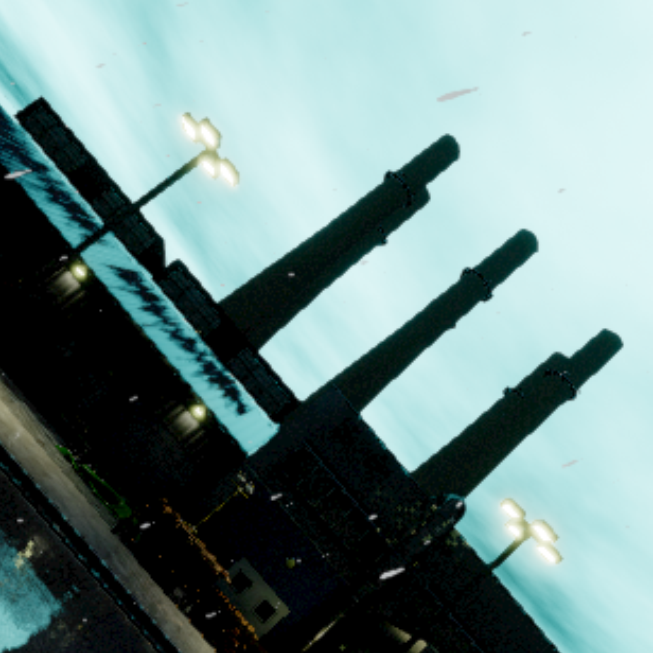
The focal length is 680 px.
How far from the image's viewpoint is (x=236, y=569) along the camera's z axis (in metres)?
26.4

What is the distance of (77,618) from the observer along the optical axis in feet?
34.2

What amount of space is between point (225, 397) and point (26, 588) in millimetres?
22968

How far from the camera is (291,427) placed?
28118mm

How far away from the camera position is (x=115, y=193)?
40.9 metres

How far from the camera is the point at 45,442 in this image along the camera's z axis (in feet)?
74.0

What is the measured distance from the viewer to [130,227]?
1593 inches

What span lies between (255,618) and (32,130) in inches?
1206

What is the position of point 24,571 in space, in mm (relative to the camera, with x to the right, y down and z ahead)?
(-4816, 3886, 9964)

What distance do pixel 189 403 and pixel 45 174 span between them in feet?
43.3

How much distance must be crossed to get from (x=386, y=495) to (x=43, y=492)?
1674cm

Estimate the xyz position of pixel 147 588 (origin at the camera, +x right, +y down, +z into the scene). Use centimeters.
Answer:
(-480, 699, 1680)

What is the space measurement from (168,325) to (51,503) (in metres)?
19.5

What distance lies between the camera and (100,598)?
42.0 ft

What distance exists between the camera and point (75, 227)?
32606 millimetres

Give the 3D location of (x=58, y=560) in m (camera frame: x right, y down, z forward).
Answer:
(-5.23, 4.55, 12.26)

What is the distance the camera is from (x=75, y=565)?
43.2 feet
